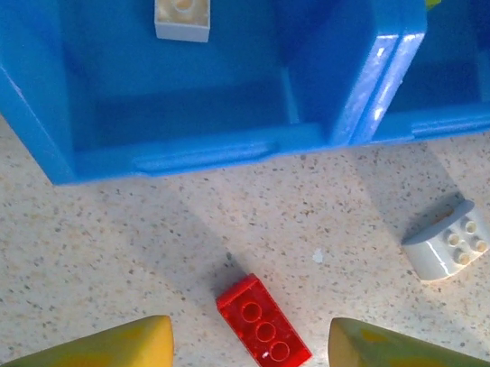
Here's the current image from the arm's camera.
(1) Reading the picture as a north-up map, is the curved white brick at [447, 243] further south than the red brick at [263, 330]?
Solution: No.
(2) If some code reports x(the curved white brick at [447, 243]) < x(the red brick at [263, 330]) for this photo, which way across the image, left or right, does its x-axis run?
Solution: Left.
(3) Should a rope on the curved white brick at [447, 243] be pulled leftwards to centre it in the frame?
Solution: Yes.
